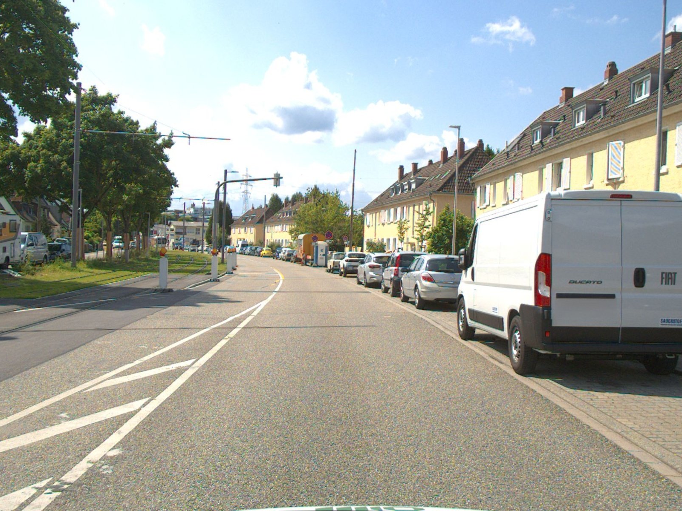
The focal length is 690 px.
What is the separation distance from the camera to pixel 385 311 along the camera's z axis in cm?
1686

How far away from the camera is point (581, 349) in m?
9.03

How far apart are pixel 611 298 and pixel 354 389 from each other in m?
3.23

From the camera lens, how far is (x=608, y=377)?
836cm

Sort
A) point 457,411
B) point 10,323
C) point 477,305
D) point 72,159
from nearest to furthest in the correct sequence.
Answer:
1. point 457,411
2. point 477,305
3. point 10,323
4. point 72,159

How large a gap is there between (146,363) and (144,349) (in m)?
1.21

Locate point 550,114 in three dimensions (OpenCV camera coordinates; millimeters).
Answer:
(12625, -8106, 41641)

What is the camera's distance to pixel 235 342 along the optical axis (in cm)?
1098

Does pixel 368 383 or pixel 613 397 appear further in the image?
pixel 368 383

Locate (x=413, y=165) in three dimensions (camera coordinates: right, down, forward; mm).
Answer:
(8053, -9542, 76360)

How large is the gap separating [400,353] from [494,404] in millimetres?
3224

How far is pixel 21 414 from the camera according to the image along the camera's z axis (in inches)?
244

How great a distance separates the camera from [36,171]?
43451mm

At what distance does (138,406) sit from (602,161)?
25.1m

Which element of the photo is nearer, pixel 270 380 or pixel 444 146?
pixel 270 380

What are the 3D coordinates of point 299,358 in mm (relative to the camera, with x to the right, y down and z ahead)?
(-572, 1360, 9486)

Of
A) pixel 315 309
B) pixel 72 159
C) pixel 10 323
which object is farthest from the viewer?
pixel 72 159

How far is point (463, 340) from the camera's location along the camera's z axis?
1155 cm

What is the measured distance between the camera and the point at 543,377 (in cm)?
841

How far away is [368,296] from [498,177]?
69.3 ft

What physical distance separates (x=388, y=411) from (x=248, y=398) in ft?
4.75

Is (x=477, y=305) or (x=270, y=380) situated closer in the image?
(x=270, y=380)

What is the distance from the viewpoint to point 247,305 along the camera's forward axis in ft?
60.6
